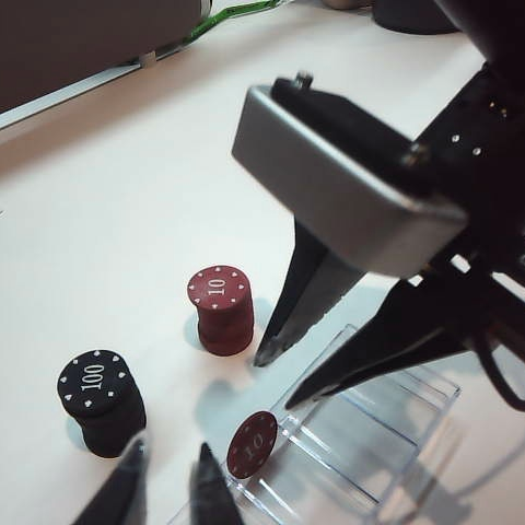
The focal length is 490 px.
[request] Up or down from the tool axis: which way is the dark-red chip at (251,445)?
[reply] down
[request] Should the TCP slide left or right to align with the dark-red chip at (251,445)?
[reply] right
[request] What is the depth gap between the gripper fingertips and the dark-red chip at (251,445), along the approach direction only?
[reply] approximately 12.3 centimetres
